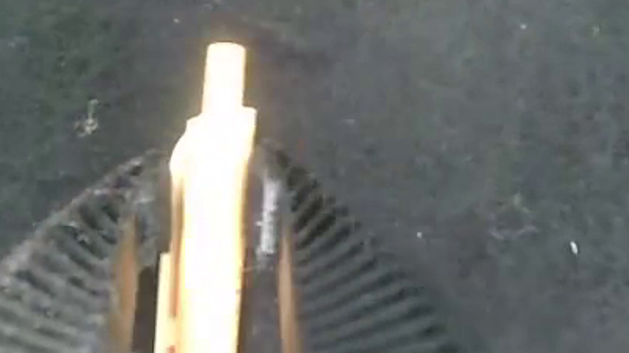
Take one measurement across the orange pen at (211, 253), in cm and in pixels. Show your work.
True size ≈ 1.3 cm
Edge pixels: (170, 250), (245, 256)
Size in the image = √((245 - 170)² + (256 - 250)²) = 75 px
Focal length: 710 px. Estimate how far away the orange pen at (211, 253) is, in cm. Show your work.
Distance from the camera = focal length · true size / size in the image = 710 · 1.3 / 75 = 12.3 cm
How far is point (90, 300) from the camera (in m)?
0.093
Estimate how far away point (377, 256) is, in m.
0.101
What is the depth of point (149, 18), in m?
0.120
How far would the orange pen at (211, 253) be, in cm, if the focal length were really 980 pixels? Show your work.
Distance from the camera = focal length · true size / size in the image = 980 · 1.3 / 75 = 17.0 cm
